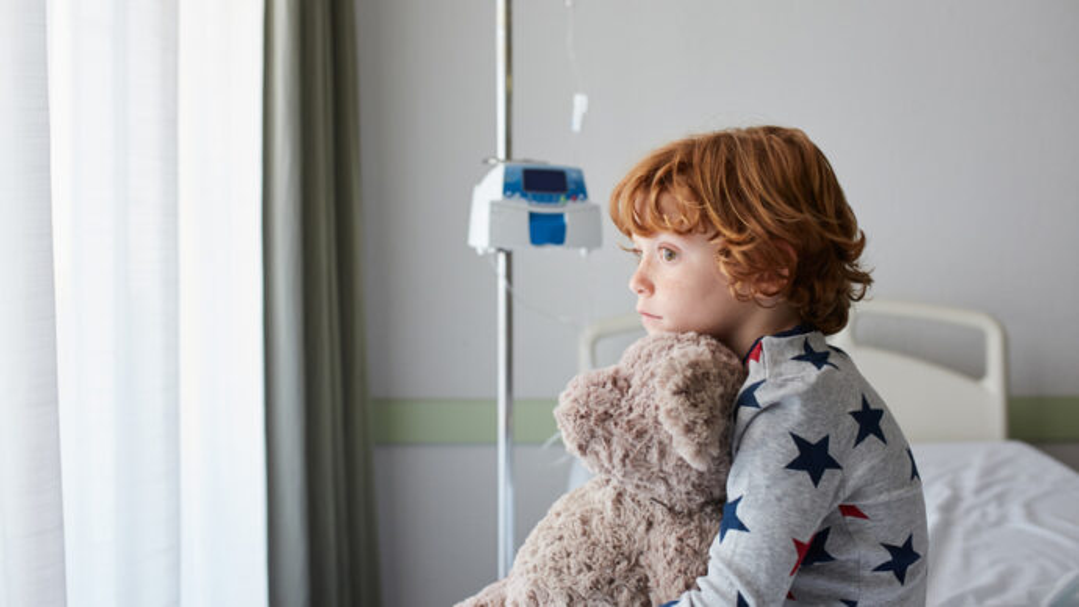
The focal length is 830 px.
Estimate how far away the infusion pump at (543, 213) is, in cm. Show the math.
Edge pixels: (469, 214), (601, 214)
Actual size ≈ 24.7 cm
Size in the image = 601 - 469 = 132 px
Distance = focal length * actual size / size in the image = 830 * 24.7 / 132 = 155.3 cm
